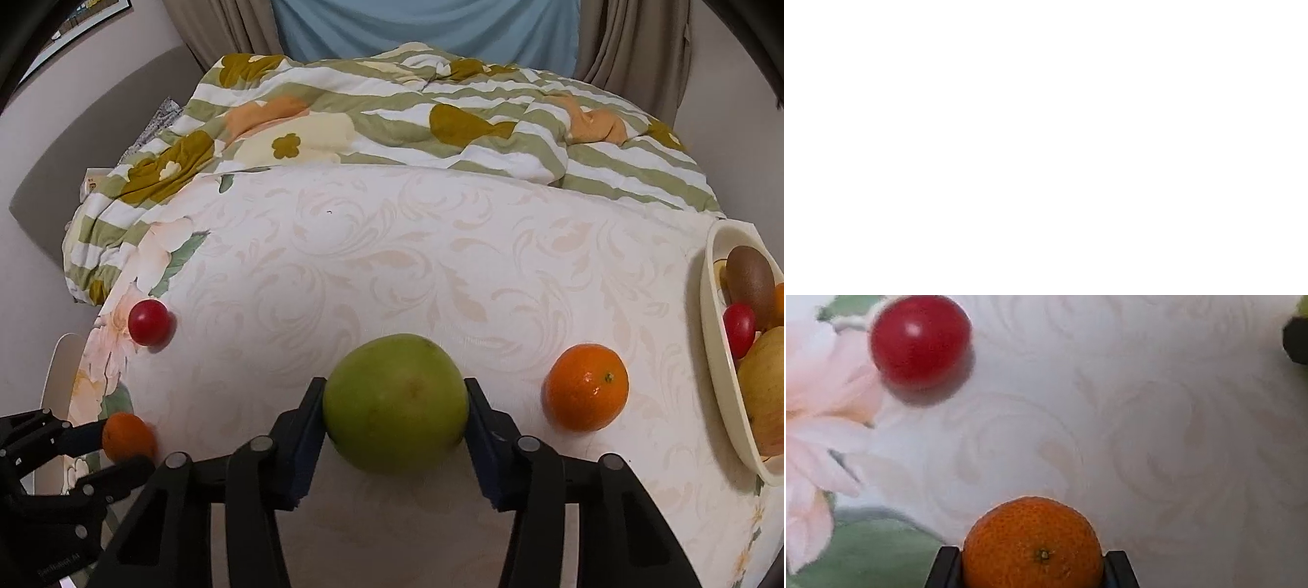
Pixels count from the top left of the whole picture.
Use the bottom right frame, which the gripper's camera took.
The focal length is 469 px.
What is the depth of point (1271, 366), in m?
0.174
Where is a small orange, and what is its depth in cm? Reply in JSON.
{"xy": [1033, 573], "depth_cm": 9.9}
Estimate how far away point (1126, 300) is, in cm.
17.7
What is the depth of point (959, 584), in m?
0.104
